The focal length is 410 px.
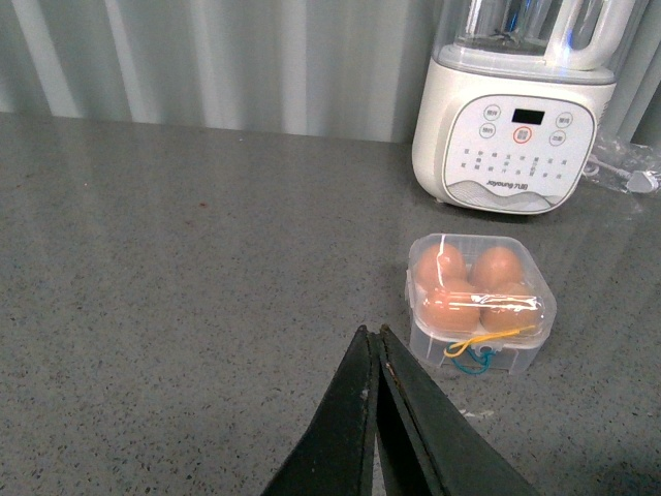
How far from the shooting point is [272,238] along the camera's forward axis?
45.2 centimetres

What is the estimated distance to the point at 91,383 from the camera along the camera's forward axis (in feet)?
0.93

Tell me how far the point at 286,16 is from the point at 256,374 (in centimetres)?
58.2

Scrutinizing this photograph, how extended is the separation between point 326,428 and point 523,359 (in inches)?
11.11

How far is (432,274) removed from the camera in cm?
31.4

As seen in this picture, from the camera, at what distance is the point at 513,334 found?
28.3 cm

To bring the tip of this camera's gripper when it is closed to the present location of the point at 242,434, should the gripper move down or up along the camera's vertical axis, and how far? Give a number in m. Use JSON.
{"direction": "down", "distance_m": 0.092}

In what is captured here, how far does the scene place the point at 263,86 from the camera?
0.71 m

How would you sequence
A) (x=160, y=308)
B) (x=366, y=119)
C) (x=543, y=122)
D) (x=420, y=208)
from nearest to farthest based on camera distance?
1. (x=160, y=308)
2. (x=543, y=122)
3. (x=420, y=208)
4. (x=366, y=119)

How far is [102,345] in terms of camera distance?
312 millimetres

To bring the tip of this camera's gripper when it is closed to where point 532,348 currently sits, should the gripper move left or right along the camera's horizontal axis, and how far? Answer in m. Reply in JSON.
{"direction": "right", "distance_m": 0.136}

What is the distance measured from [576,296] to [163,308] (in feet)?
1.26

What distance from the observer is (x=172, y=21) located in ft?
2.17

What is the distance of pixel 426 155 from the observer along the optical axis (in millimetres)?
509

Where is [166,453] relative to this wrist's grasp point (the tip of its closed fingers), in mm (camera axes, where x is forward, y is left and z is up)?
(145, 107, -98)

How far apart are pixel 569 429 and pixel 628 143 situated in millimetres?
545

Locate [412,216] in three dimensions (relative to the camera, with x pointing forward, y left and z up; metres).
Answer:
(0.511, -0.102, 0.047)

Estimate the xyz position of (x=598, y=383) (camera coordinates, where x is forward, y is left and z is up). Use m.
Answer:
(0.308, -0.202, -0.098)

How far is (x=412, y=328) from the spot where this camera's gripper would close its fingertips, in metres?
0.22

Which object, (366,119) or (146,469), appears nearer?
(146,469)

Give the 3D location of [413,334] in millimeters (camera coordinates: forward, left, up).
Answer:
(314, -64, -61)

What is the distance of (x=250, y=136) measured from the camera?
0.73 metres

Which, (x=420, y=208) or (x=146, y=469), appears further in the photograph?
(x=420, y=208)

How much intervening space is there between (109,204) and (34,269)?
135 mm

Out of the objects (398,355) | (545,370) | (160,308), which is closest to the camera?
(398,355)

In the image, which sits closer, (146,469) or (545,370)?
(146,469)

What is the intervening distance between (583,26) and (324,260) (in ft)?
1.21
